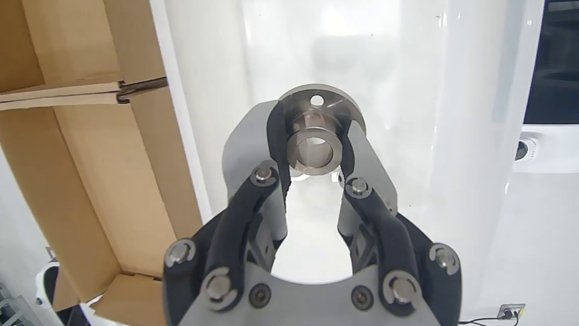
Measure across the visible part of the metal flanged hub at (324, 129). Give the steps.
Real size ≈ 4.8 cm
Endpoints: (318, 84), (330, 172)
Apparent size = √((330 - 318)² + (172 - 84)²) = 89 px
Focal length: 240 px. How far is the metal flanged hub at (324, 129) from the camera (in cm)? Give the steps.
Depth = focal length · real size / apparent size = 240 · 4.8 / 89 = 12.9 cm
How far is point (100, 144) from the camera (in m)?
0.295
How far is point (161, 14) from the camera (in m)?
0.226
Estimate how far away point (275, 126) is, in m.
0.119
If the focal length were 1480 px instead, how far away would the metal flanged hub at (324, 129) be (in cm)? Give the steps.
Depth = focal length · real size / apparent size = 1480 · 4.8 / 89 = 79.8 cm
